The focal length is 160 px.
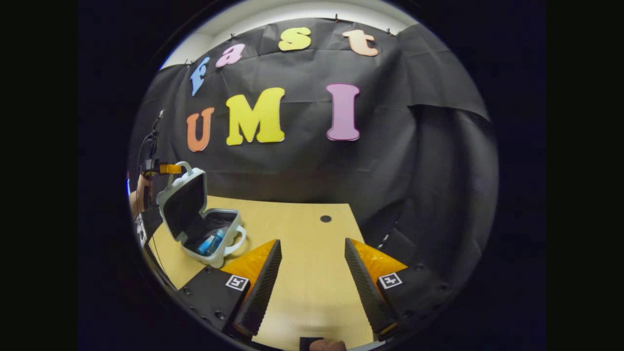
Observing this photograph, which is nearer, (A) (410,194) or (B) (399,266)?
(B) (399,266)

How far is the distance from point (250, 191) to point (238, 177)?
11.0cm

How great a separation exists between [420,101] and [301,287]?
1006 millimetres

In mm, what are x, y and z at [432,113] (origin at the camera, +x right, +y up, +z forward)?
(607, 375, 544)

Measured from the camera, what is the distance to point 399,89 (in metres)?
0.595

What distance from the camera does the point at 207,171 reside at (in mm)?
796

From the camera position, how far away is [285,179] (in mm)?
765

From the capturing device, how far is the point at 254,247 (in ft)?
1.502

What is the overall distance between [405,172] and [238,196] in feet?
3.106

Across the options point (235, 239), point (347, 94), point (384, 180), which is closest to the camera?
point (235, 239)

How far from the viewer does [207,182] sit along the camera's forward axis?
2.675ft

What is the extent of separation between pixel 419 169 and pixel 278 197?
2.566 feet

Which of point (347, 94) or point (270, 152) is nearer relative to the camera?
point (347, 94)

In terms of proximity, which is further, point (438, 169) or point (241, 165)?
point (241, 165)

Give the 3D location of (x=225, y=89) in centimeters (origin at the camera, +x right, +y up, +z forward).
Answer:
(-51.8, 60.3, 66.5)

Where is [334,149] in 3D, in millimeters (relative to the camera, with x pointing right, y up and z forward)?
(100, 153, 698)

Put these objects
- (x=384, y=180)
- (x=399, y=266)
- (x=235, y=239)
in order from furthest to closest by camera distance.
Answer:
(x=384, y=180), (x=235, y=239), (x=399, y=266)

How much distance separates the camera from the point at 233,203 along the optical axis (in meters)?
0.775

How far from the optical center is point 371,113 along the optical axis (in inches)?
25.29

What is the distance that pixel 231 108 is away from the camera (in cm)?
68.7

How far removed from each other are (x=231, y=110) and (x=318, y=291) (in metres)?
0.964

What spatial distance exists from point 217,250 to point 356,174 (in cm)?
67.7

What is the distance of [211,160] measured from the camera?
2.551 ft
